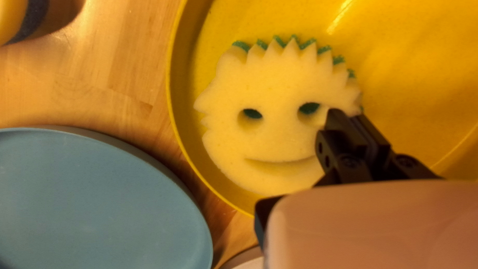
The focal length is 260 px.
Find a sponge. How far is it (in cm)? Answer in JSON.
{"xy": [269, 136], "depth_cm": 16.1}
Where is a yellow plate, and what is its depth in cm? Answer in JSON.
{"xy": [418, 59], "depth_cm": 18.1}
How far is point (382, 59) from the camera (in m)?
0.181
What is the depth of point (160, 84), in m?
0.192
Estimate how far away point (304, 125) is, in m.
0.155
